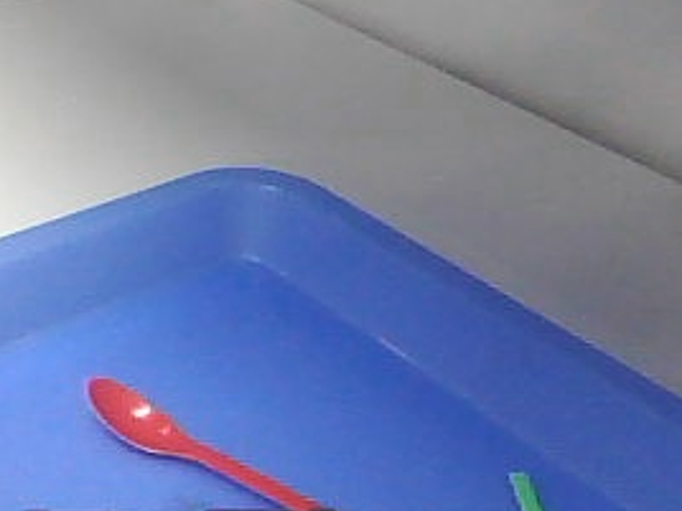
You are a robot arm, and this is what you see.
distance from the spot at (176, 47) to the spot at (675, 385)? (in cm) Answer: 33.5 cm or so.
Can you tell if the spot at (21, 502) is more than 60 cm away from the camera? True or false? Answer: False.
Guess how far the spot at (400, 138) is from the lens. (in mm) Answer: Looks like 615 mm.
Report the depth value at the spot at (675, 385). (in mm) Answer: Approximately 465 mm.
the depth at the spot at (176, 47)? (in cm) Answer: Depth: 67.7 cm.
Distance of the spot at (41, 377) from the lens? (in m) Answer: Somewhere near 0.408 m.
